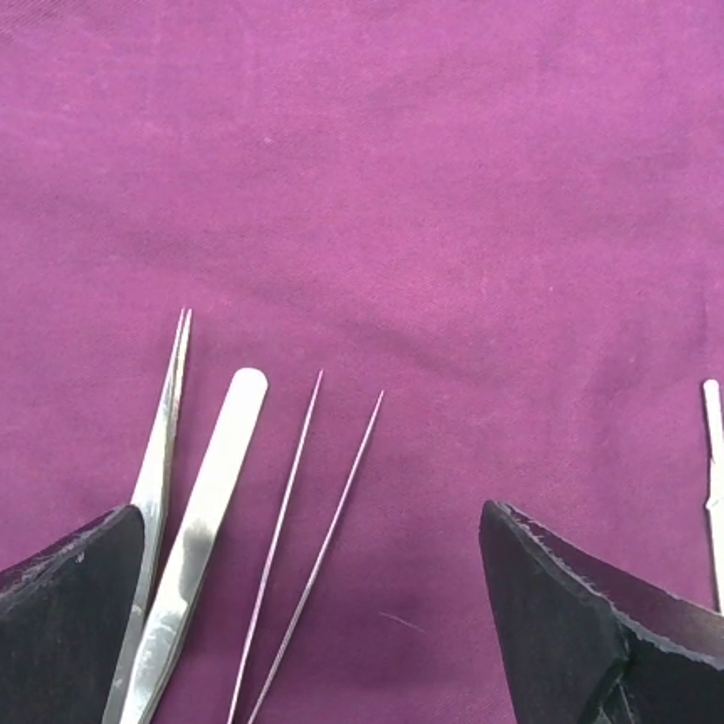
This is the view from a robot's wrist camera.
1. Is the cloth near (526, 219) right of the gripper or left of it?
right
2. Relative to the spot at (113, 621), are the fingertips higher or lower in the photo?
higher
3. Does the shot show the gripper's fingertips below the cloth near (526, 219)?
yes
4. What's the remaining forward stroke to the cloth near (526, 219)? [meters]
0.076
